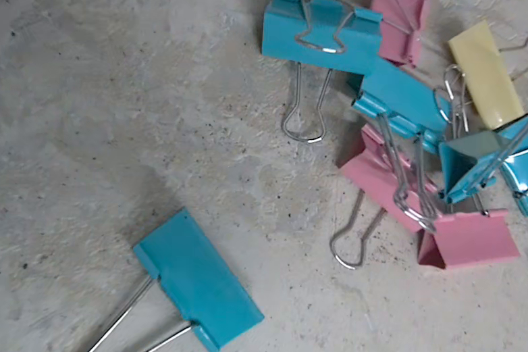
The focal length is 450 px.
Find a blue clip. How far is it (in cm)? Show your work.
Pixel: (398, 96)
Edge pixels: (356, 76), (444, 128)
Apparent size = √((444 - 356)² + (128 - 76)²) = 102 px
Physical size ≈ 5.0 cm
Distance from the camera = focal length · physical size / apparent size = 450 · 5.0 / 102 = 22.1 cm
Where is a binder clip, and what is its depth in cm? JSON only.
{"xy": [177, 254], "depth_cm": 17.3}
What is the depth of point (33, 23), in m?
0.168
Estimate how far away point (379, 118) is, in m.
0.209
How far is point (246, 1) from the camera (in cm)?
20.5
